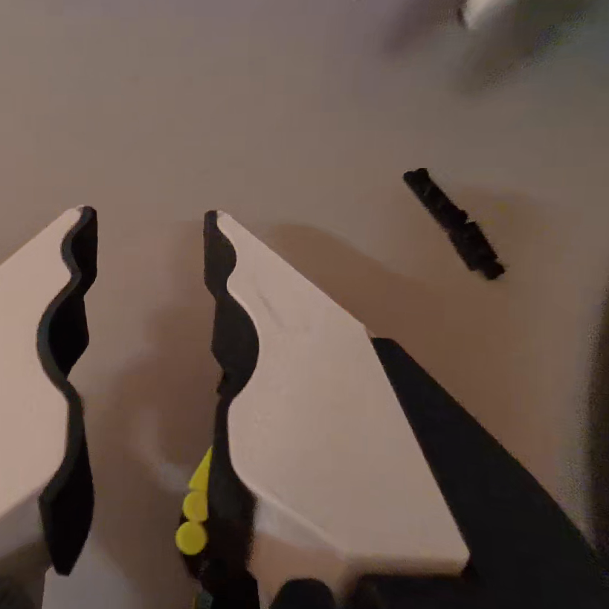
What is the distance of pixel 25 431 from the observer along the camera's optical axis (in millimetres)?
72

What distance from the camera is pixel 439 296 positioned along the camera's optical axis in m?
0.230

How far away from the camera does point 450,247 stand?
9.54 inches

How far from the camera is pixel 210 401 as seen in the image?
0.189m

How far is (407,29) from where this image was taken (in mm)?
297

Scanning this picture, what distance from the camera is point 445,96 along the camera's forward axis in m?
0.281

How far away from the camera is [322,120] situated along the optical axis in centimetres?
25.7

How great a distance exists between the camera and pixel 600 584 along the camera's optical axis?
7.3 cm

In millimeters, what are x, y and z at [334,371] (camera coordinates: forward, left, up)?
(92, -3, -9)

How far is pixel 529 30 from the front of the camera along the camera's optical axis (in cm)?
31.6
